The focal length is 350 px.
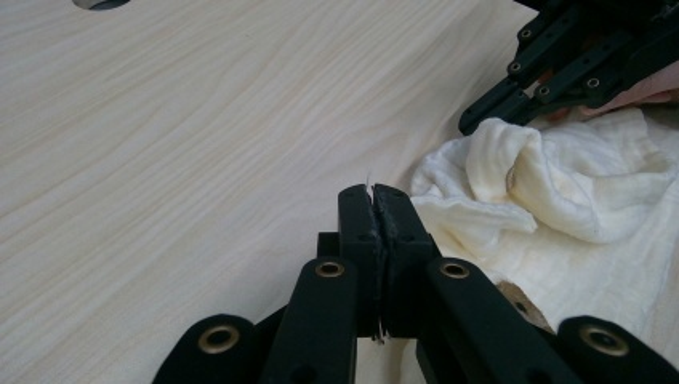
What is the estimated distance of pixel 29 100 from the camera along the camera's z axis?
226mm

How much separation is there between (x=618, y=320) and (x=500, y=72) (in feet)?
0.62

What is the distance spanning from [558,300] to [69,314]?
240 mm

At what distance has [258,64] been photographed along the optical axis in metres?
0.26

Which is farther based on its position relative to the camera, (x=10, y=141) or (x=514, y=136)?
(x=10, y=141)

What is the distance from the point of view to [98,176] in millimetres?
199

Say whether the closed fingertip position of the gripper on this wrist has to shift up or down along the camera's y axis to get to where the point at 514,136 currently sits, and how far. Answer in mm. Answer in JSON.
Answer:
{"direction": "up", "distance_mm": 36}

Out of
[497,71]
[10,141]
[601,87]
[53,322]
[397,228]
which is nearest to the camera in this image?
[397,228]

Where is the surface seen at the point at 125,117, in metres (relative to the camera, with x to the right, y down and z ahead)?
(-0.139, -0.048, 0.224)

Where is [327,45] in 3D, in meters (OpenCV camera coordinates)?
(-0.010, -0.117, 0.276)

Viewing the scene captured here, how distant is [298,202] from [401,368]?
0.10m

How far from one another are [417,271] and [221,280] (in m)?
0.12

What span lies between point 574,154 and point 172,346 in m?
0.25

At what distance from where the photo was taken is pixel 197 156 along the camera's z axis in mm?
212

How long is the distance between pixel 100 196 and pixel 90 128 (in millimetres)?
54

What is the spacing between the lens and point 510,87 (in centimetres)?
21.2

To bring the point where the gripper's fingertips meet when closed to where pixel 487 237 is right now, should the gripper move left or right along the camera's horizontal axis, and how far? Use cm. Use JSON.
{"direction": "right", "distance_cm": 6.7}

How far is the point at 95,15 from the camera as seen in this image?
277 mm

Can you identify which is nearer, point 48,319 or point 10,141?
point 48,319

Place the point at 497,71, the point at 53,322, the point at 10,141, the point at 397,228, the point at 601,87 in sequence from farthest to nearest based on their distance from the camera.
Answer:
1. the point at 497,71
2. the point at 10,141
3. the point at 601,87
4. the point at 53,322
5. the point at 397,228

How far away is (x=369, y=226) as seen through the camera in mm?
86

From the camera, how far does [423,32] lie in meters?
0.29

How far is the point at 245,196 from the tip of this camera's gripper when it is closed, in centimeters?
10.7

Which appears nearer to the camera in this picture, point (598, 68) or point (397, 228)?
point (397, 228)

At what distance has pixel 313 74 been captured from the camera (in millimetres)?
257

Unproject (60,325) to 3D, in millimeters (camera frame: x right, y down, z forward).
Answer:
(-128, 61, 158)

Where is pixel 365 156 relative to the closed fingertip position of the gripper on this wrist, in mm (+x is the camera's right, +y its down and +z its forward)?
(7, -30, 107)
